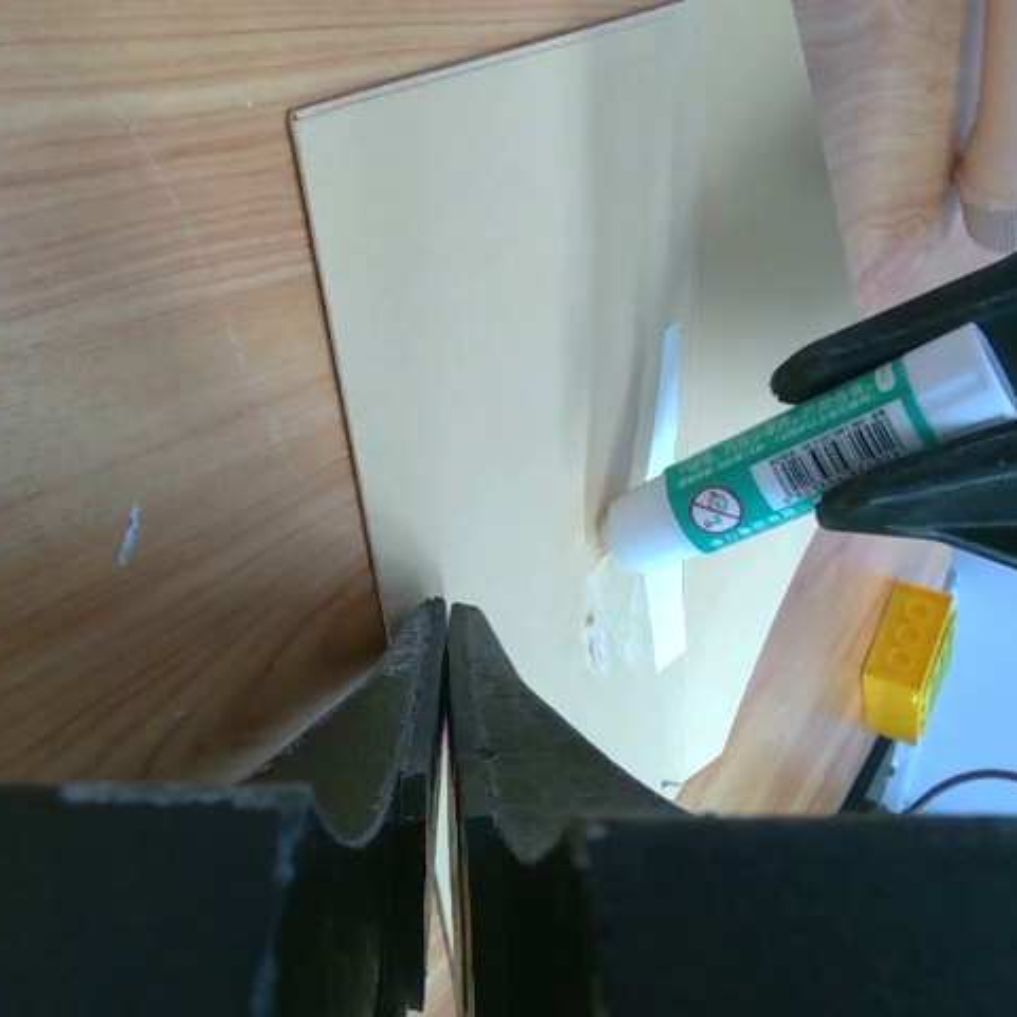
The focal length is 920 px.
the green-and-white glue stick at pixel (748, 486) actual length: 8 cm
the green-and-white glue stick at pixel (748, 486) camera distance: 17 cm
